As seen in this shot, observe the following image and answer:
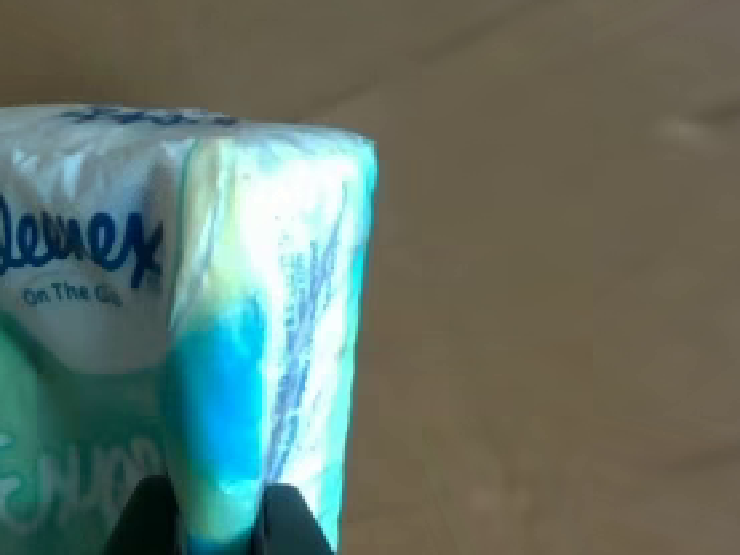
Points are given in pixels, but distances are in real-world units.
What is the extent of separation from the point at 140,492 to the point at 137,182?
0.103 ft

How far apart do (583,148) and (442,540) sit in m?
0.164

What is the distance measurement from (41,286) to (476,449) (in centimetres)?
22.7

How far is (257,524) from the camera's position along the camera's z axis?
8.2 cm

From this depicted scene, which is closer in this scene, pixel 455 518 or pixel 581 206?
pixel 581 206

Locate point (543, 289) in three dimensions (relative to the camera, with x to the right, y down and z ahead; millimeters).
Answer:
(48, 3, 256)

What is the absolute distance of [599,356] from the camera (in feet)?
0.861

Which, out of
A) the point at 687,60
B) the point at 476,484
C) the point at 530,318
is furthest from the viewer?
the point at 476,484

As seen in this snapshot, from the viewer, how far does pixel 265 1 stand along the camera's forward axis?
23.5cm

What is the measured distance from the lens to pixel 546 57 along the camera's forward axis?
21.9 centimetres

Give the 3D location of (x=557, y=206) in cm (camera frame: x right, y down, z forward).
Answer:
(4.9, -1.9, 24.1)

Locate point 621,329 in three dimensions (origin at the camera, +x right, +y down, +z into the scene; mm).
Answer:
(68, 14, 255)

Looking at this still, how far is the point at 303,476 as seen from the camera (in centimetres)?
9.9

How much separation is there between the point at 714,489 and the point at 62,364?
0.232 meters

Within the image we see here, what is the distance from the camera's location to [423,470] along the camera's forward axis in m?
0.312

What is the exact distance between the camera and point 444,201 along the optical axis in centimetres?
25.1

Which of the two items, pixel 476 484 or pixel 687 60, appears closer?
pixel 687 60

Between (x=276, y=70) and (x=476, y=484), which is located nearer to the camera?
(x=276, y=70)

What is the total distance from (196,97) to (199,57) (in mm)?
13

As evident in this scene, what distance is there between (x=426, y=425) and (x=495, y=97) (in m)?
0.121

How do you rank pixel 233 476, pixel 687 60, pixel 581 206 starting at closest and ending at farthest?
pixel 233 476 < pixel 687 60 < pixel 581 206

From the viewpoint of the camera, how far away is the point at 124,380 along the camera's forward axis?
0.091 metres

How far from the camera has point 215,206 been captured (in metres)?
0.079
